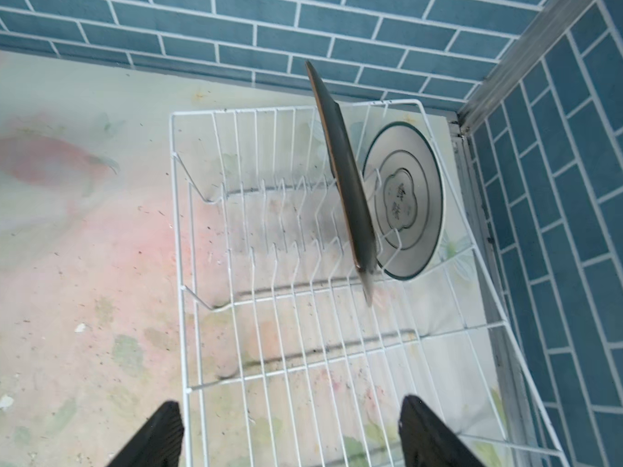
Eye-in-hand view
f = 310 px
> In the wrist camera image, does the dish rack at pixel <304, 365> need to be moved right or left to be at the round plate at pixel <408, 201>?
right
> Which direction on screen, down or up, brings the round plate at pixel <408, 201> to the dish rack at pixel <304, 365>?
down
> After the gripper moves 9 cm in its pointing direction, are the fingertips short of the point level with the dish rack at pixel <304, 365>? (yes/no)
yes
